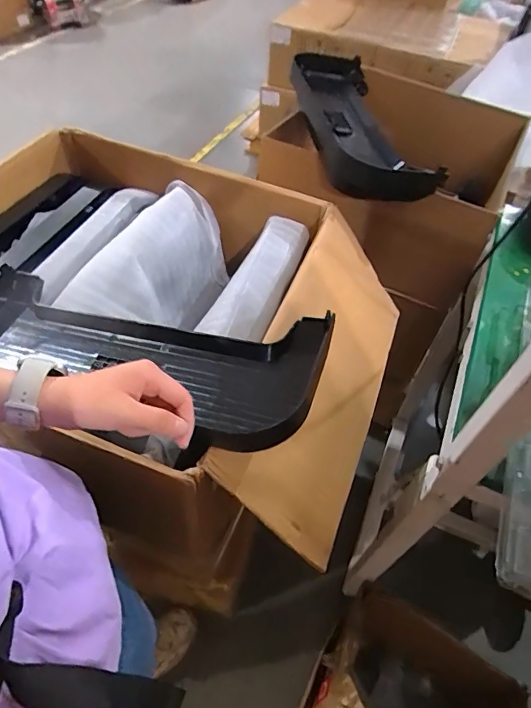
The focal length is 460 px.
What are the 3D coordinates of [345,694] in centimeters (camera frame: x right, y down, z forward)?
(13.4, 57.0, 76.3)

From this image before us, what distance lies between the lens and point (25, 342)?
0.630 meters

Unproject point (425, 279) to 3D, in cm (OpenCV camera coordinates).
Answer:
(36.5, -17.1, 104.1)

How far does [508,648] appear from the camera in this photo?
3.764 ft

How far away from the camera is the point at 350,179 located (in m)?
0.837

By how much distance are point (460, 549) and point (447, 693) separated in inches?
13.32

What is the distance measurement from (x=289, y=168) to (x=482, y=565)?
1.112 m

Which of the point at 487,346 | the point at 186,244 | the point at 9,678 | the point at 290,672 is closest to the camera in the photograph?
the point at 9,678

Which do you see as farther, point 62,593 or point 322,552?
point 322,552

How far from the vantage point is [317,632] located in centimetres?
110.8

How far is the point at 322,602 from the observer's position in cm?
114.0

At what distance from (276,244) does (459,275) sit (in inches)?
18.59

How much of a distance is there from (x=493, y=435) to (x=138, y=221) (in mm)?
604

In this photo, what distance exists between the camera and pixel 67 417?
36.3cm

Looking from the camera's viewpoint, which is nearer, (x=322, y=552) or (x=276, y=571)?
(x=322, y=552)

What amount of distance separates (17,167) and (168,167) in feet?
0.967

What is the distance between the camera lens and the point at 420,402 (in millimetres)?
1342

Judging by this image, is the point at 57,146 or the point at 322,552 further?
the point at 57,146

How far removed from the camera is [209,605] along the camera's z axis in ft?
3.397

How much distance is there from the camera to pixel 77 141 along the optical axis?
34.19 inches

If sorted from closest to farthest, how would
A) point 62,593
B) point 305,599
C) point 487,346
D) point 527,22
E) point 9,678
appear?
1. point 9,678
2. point 62,593
3. point 487,346
4. point 305,599
5. point 527,22

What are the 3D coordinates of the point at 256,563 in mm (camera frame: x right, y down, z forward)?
(-24, 563, 1224)

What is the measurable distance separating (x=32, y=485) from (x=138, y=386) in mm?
106
